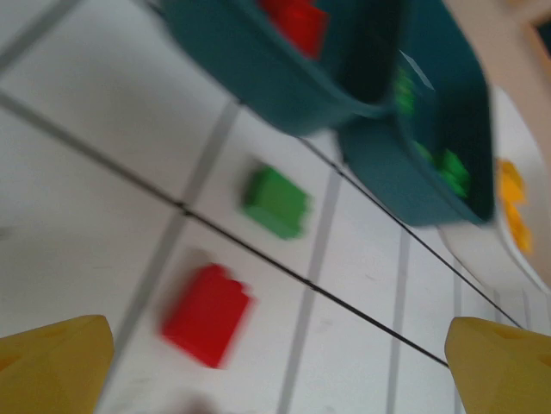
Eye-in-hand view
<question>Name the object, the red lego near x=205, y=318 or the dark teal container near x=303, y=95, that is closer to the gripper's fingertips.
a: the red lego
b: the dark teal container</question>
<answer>a</answer>
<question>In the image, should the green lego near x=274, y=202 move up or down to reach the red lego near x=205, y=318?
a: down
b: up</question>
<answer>a</answer>
